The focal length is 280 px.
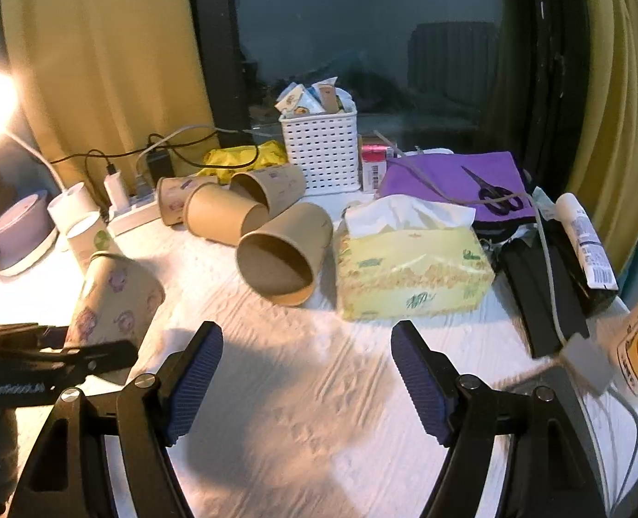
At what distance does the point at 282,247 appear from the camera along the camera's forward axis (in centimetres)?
28.3

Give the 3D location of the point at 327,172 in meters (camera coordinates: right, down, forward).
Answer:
(0.012, -0.119, 0.380)

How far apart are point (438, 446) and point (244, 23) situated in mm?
589

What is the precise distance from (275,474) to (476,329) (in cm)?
18.5

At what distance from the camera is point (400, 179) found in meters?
0.34

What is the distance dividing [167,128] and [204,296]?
0.29 m

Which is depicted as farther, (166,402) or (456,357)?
(456,357)

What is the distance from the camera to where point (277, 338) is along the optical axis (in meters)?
0.22

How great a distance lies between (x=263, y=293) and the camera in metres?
0.25

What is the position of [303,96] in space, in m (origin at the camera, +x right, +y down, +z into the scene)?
(-0.019, -0.217, 0.335)

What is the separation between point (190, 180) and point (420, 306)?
32.1 cm

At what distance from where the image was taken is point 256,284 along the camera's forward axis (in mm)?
253

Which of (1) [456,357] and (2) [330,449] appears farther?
(1) [456,357]

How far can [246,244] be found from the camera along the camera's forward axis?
0.23 meters

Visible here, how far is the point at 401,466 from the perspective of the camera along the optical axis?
135mm

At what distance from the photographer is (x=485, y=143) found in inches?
29.53

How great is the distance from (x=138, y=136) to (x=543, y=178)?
1.01m

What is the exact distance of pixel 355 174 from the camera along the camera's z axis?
0.38 m

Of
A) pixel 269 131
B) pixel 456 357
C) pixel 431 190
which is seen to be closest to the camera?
pixel 456 357

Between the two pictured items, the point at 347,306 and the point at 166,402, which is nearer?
the point at 166,402

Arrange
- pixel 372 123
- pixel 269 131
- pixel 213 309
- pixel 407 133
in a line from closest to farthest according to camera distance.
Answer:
pixel 213 309
pixel 269 131
pixel 372 123
pixel 407 133

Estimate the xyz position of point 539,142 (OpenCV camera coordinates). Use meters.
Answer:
(0.638, -0.324, 0.577)

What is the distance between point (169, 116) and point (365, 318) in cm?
39.9
